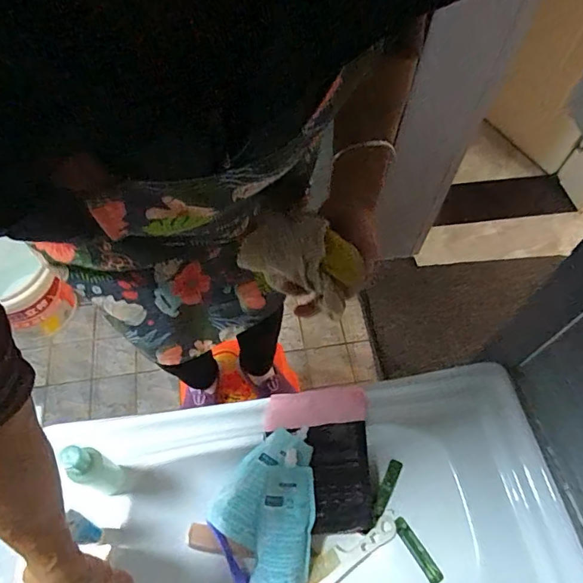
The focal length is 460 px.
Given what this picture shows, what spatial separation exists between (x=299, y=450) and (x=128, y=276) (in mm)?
388

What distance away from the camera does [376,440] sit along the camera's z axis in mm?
820

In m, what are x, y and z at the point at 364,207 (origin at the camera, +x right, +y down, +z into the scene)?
(0.077, -0.088, 0.480)

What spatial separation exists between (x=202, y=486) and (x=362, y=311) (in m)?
1.02

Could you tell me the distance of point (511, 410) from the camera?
760mm

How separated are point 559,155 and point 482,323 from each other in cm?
87.1

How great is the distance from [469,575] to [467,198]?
1.23 metres

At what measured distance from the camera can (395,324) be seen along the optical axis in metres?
1.62

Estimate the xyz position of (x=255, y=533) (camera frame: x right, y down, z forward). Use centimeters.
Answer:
(-5.7, 39.1, 74.0)

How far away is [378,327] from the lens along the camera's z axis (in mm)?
1622

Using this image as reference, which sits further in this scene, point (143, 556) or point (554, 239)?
point (554, 239)

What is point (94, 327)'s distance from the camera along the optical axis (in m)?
1.59

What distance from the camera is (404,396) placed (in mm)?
834

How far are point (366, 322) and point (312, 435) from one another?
2.962 feet

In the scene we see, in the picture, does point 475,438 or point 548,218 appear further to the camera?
point 548,218

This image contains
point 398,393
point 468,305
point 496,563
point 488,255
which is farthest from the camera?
point 488,255

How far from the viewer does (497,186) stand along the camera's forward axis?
160.0cm

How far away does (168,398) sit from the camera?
4.933 feet

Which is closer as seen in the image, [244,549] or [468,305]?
[244,549]

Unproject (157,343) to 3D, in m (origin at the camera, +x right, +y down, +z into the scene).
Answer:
(-0.198, 0.076, 0.676)

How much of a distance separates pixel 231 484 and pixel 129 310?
1.108ft

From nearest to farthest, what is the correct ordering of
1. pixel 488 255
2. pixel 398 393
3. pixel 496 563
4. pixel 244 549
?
1. pixel 496 563
2. pixel 244 549
3. pixel 398 393
4. pixel 488 255

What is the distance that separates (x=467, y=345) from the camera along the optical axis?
1510 mm
